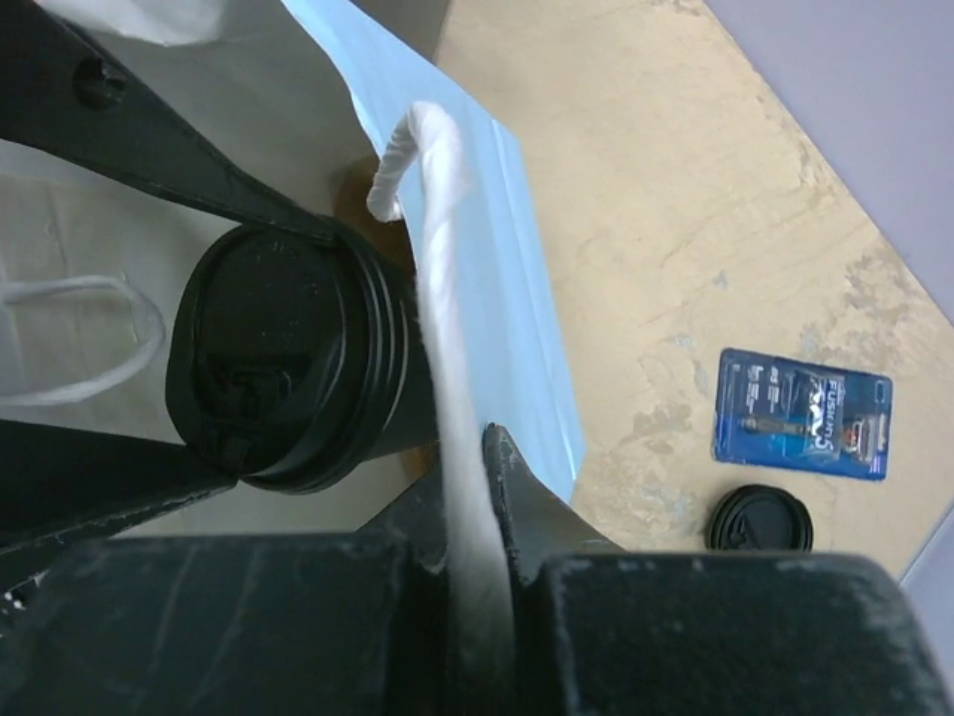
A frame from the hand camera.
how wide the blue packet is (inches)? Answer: 3.9
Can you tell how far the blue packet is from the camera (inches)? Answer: 21.4
